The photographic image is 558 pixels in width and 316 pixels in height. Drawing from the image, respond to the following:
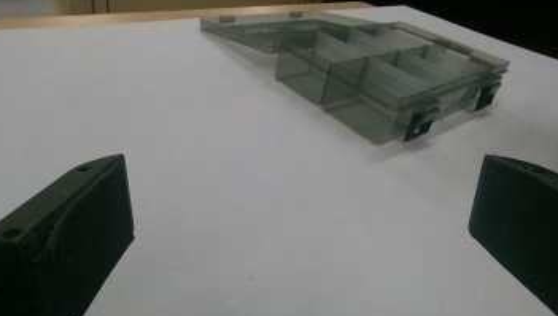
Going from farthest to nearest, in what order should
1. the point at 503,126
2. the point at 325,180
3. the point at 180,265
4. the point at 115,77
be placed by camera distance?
the point at 503,126
the point at 115,77
the point at 325,180
the point at 180,265

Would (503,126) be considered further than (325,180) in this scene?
Yes

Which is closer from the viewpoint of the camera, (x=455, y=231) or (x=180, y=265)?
(x=180, y=265)

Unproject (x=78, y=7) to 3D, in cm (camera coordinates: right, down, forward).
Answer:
(-80.1, -60.4, 133.9)

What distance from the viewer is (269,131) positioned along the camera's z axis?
256mm

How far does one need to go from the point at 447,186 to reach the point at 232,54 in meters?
0.24

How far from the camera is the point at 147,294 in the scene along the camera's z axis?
0.459ft

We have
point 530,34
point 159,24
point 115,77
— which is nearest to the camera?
point 115,77

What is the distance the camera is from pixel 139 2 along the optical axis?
145.8cm

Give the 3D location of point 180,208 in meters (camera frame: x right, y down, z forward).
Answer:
(-0.053, 0.027, 0.181)

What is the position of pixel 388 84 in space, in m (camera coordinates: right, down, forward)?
(0.091, -0.061, 0.291)

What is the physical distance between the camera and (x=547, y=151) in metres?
0.30

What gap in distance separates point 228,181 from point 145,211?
50 millimetres

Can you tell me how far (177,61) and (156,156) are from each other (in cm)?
15.1

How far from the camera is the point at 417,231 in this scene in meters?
0.20

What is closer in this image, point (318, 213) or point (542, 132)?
point (318, 213)

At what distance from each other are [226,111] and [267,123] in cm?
3.4

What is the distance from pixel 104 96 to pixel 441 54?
12.33 inches

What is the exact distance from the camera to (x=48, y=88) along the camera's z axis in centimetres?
25.2

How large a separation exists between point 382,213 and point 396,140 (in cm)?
8.9

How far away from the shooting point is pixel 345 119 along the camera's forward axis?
0.912 feet

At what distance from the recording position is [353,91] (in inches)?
10.27

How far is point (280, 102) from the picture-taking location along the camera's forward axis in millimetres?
295
